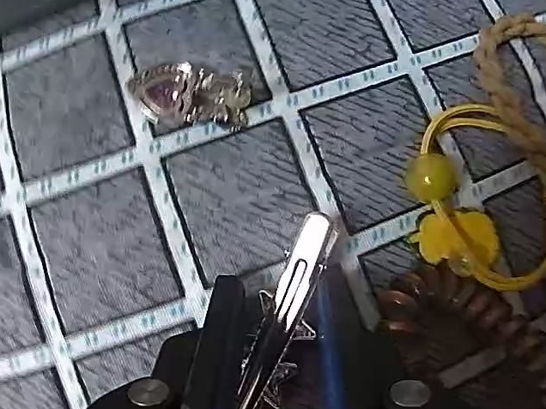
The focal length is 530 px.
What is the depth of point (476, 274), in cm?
12.6
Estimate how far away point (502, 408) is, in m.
0.12
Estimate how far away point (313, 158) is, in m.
0.14
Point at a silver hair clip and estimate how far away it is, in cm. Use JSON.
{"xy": [178, 93], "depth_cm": 14.0}
